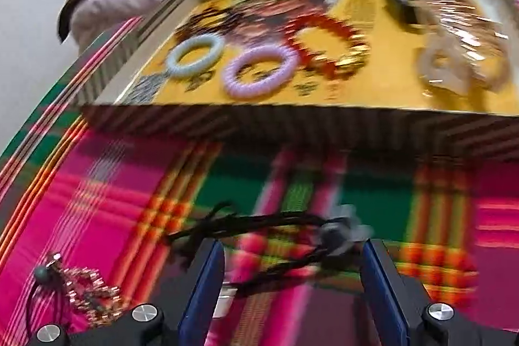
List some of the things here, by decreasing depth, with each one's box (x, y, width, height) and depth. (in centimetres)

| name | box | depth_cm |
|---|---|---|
| beaded bracelet | [165, 34, 60, 45] | 26.5 |
| purple spiral hair tie | [222, 43, 78, 57] | 21.9 |
| red beaded bracelet | [282, 13, 88, 67] | 21.2 |

